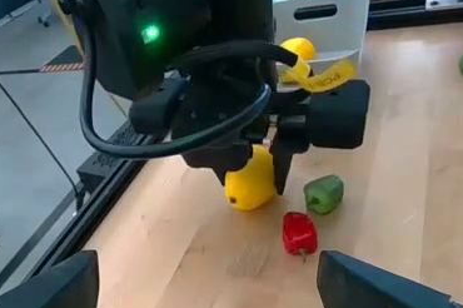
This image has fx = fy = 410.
How wide is the green pepper @ <324, 189> from the gripper's point of view? I need it in centimetres. Digits only. Answer: 3.3
Planning a pinch grasp on the red pepper @ <299, 225>: how wide is it? I need it in centimetres. Digits only. Answer: 2.6
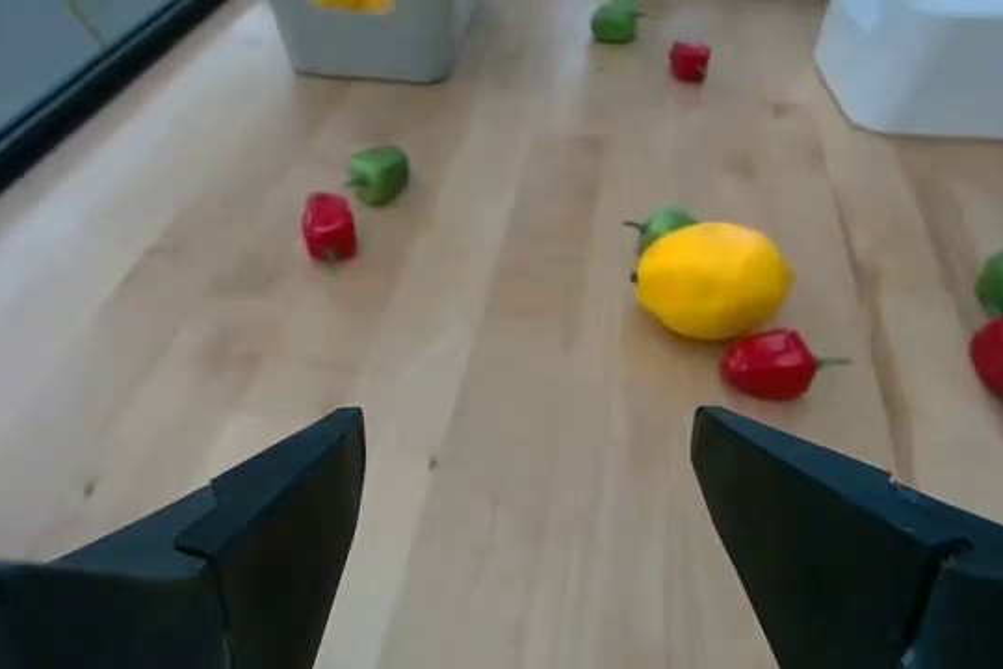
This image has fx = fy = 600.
How wide is the yellow fruit @ <712, 272> from the gripper's point of view? I need it in centimetres. Digits only. Answer: 6.7
